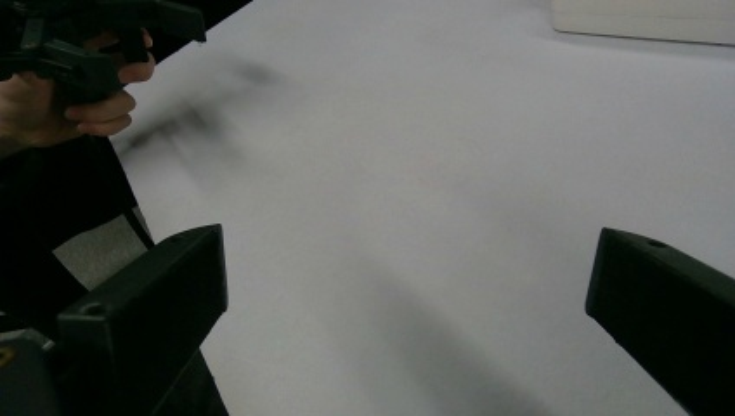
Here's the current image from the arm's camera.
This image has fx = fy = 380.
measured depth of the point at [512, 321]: 15.0 cm
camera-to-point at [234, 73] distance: 40.2 cm
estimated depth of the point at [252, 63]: 40.0 cm
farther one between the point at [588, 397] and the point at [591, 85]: the point at [591, 85]
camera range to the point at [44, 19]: 26.0 cm
